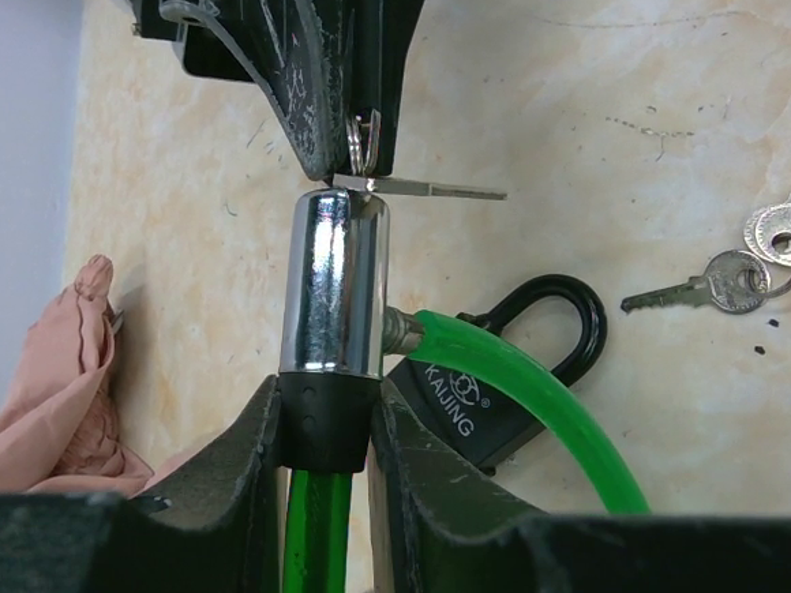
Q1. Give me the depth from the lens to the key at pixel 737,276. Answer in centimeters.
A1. 18.1 centimeters

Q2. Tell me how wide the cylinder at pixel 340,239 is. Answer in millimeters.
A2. 21 millimeters

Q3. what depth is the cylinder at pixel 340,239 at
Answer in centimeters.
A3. 12.5 centimeters

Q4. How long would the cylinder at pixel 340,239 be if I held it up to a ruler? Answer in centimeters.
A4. 4.0 centimeters

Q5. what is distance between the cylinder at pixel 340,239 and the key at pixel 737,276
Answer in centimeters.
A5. 13.6 centimeters

